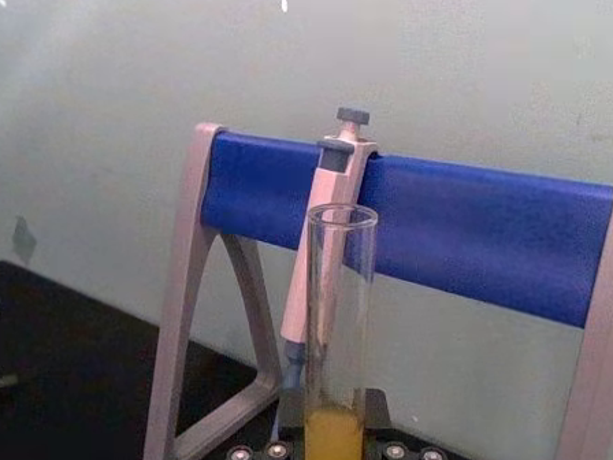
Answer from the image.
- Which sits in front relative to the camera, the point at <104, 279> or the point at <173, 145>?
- The point at <173, 145>
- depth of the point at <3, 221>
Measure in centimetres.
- Around 82.8 cm
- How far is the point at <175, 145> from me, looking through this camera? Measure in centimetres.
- Around 57.0 cm
